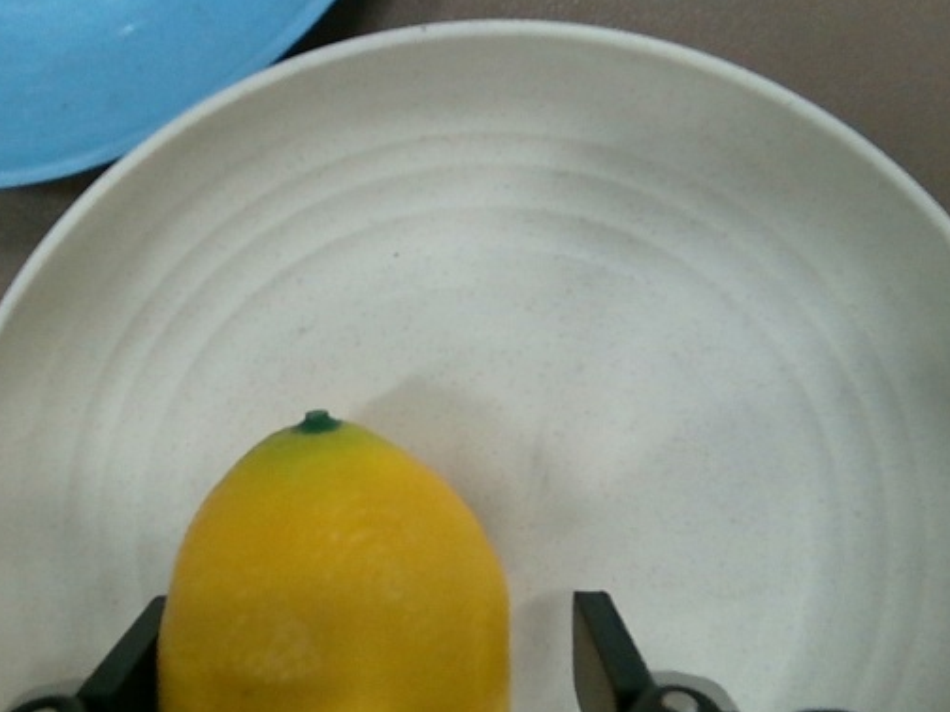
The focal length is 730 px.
> move needed by the fingertips to reach the blue plate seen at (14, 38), gripper frame
Reply in plain English.
79 mm left, 126 mm up and 7 mm forward from the fingertips.
> What's the fingertip-to-target distance if the target is the lemon? Tell me briefly.
Approximately 56 mm.
